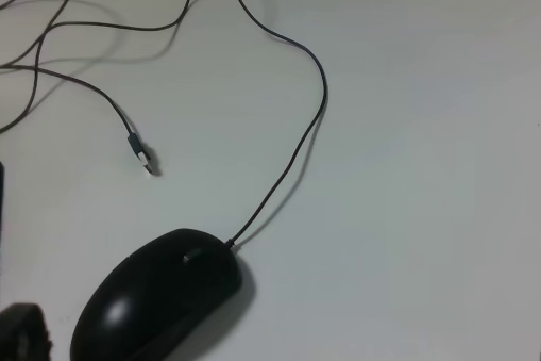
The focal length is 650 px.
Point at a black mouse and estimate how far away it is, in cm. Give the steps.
Pixel: (172, 281)
Endpoints: (115, 269), (180, 341)
Apparent span = √((180 - 115)² + (341 - 269)²) = 97 px
True span ≈ 5.7 cm
Distance = focal length · true span / apparent span = 650 · 5.7 / 97 = 38.2 cm
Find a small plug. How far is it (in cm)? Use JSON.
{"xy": [135, 142], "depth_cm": 47.7}
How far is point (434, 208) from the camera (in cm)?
44.8
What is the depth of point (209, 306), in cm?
38.7
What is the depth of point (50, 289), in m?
0.420
